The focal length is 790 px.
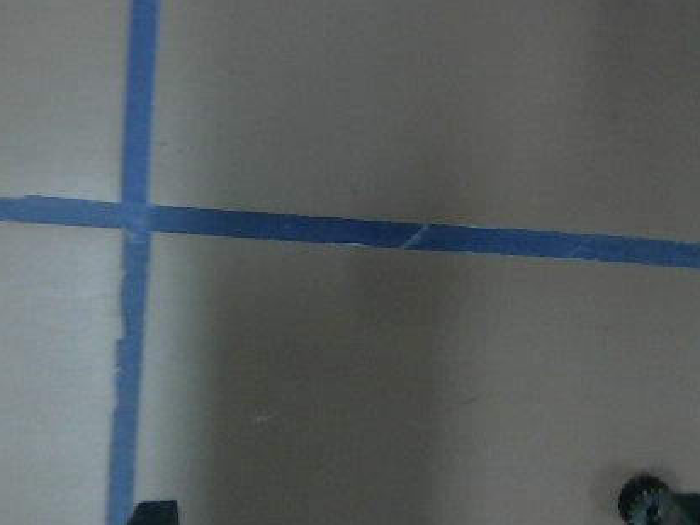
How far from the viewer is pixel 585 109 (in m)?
0.282

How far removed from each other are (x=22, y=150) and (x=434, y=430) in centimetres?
18.3

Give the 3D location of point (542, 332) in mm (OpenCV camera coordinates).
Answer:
(73, 26, 297)

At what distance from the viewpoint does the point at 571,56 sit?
278 mm

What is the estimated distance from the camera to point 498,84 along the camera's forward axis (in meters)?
0.280

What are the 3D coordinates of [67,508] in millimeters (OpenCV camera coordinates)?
(-108, 94, 306)

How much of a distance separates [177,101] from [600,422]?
0.653 ft

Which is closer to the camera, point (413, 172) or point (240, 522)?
point (413, 172)

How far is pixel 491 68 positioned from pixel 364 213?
0.227 feet

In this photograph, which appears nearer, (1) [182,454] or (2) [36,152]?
(2) [36,152]

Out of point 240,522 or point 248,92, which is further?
point 240,522

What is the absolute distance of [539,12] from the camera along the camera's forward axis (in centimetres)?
27.5

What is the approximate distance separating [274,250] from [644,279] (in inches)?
5.46

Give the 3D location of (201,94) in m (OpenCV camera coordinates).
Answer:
(-0.053, -0.060, 0.278)

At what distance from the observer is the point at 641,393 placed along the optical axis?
0.302 metres

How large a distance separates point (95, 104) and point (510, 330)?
17.3 centimetres

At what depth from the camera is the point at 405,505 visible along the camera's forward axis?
1.013 ft

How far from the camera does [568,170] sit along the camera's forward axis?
286mm

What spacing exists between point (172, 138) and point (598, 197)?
157mm

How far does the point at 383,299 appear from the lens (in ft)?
0.963

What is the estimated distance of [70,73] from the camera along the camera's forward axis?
0.906 feet
